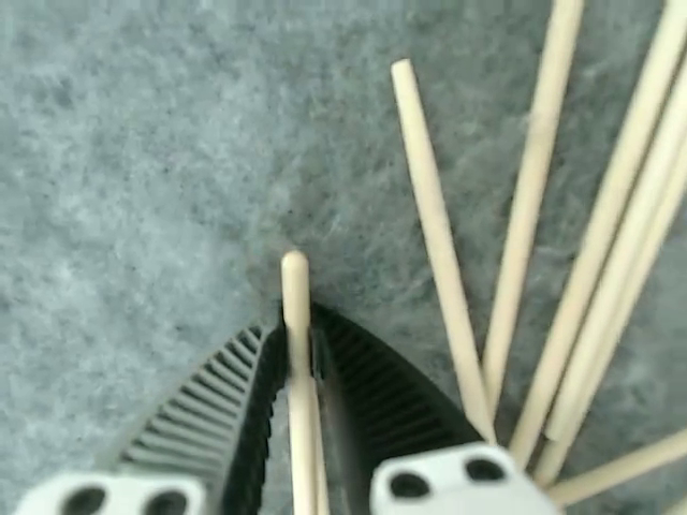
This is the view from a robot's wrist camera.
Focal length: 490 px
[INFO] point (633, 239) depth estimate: 0.126 m
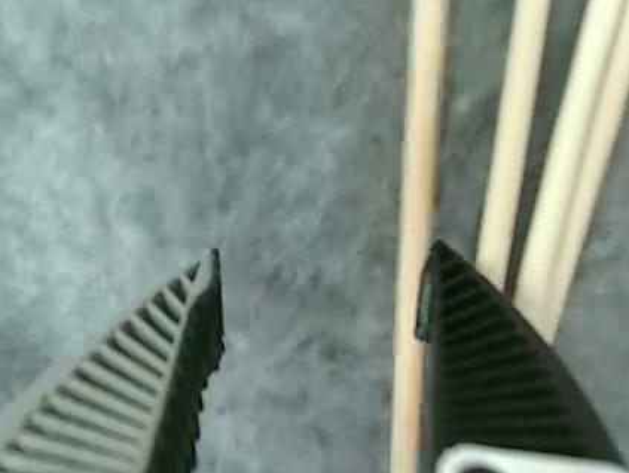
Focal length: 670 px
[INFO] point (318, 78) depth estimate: 0.129 m
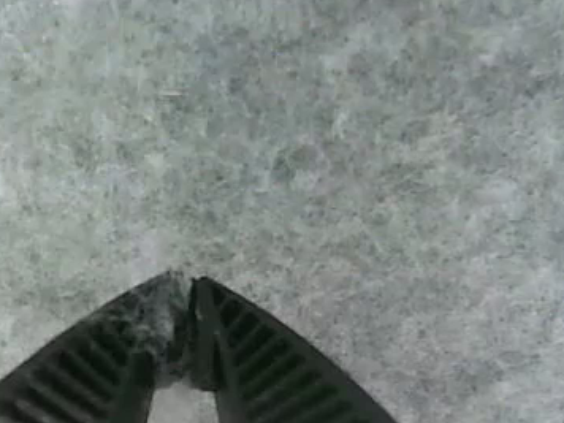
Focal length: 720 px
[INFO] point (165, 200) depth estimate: 0.138 m
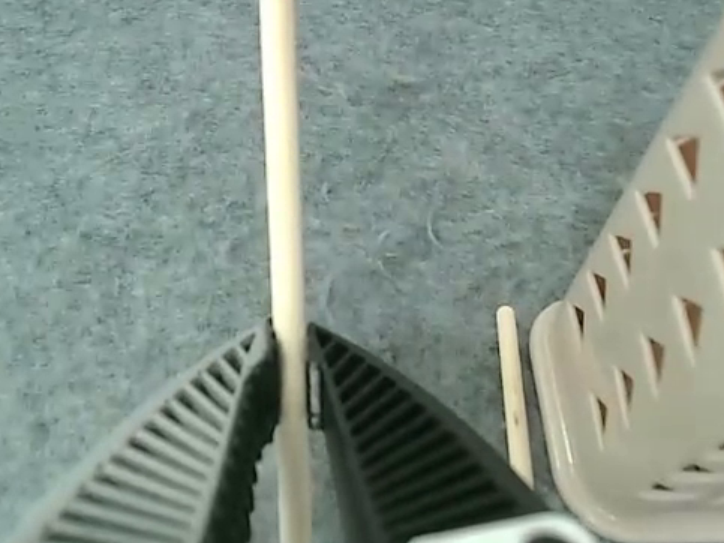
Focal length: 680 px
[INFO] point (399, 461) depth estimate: 0.091 m
